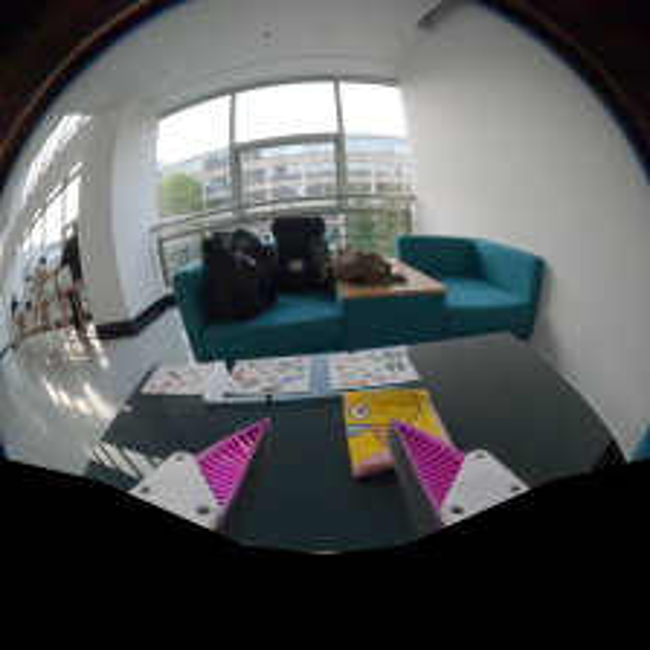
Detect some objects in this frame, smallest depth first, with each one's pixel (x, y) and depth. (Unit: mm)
- yellow cartoon notebook: [367, 413], 446 mm
- white sticker sheet: [190, 378], 614 mm
- white sticker sheet: [361, 369], 621 mm
- white sticker sheet: [280, 372], 632 mm
- black backpack: [239, 265], 969 mm
- teal sofa: [297, 323], 1005 mm
- wooden side table: [407, 311], 1011 mm
- teal sofa: [491, 285], 1314 mm
- black backpack: [300, 248], 1334 mm

